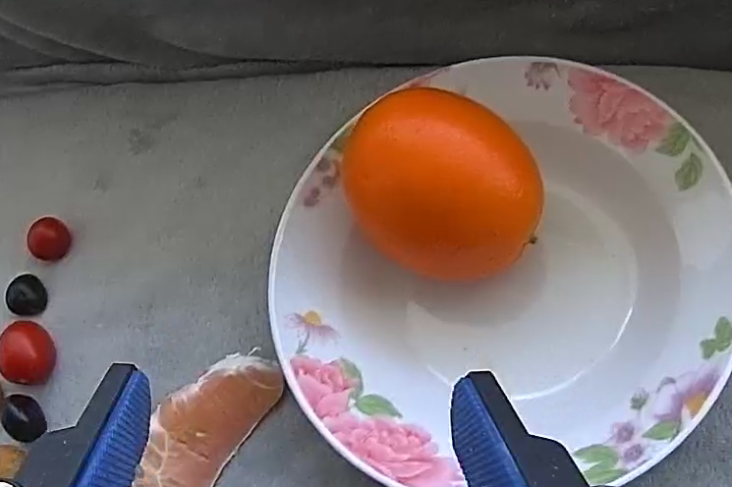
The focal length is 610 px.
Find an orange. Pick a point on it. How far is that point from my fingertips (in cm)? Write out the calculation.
Where the fingertips would meet: at (299, 393), depth ≈ 12.9 cm
Orange: at (441, 197), depth ≈ 19.4 cm
Forward = object depth - fingertip depth = 19.4 - 12.9 = 6.5 cm
Right of the fingertips ≈ 4.7 cm
Down from the fingertips ≈ -4.6 cm
Straight-line distance = √(forward² + right² + down²) = √(6.5² + 4.7² + (-4.6)²) = 9.2 cm
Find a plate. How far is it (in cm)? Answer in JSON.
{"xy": [675, 392], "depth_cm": 16.3}
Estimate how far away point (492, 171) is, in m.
0.19
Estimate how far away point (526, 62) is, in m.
0.23
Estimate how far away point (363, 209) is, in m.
0.21
